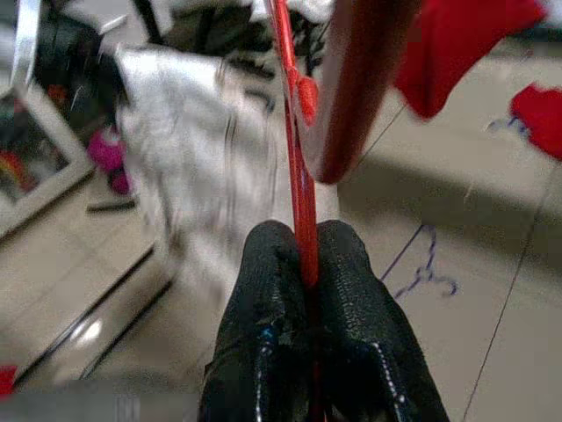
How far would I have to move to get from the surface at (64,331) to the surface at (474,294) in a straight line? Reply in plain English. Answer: It's about 108.7 cm.
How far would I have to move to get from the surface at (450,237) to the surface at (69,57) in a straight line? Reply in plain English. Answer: It's about 99.0 cm.
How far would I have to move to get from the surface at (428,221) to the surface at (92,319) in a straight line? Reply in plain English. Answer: It's about 99.4 cm.
